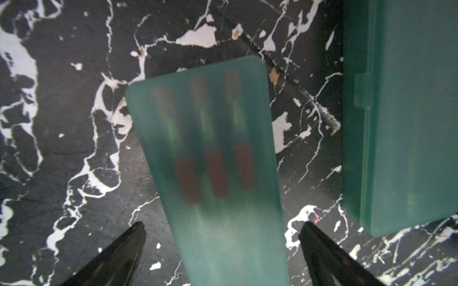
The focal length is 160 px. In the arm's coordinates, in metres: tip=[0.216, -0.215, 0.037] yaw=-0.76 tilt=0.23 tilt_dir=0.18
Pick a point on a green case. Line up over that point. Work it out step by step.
Green case: pixel (399, 124)
Where the gripper would land: (218, 199)
Error right in the image ≈ 0.100 m
Error up in the image ≈ 0.058 m
Image right, in the arm's axes = (cos(yaw), sin(yaw)) = (cos(-0.76), sin(-0.76)) = (0.725, -0.689)
Image up, in the arm's axes = (-sin(yaw), cos(yaw)) = (0.689, 0.725)
Move = error right × image right + error up × image up = 0.100 × (0.725, -0.689) + 0.058 × (0.689, 0.725) = (0.112, -0.027) m
Target = tip + move = (0.216, -0.215) + (0.112, -0.027) = (0.328, -0.242) m
Length of the move = √(0.112² + (-0.027)²) = 0.115 m
Lined up to begin with (within 0.02 m)? 0.115 ≥ 0.02, so no
